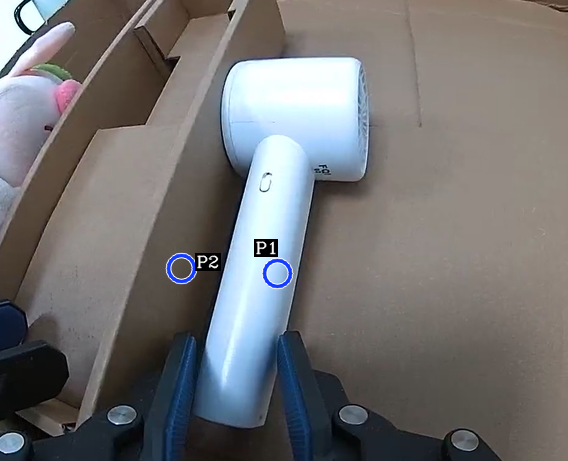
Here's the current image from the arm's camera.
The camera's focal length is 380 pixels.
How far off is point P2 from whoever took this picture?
about 12.5 centimetres
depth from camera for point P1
about 12.4 centimetres
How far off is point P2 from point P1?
about 3.3 centimetres
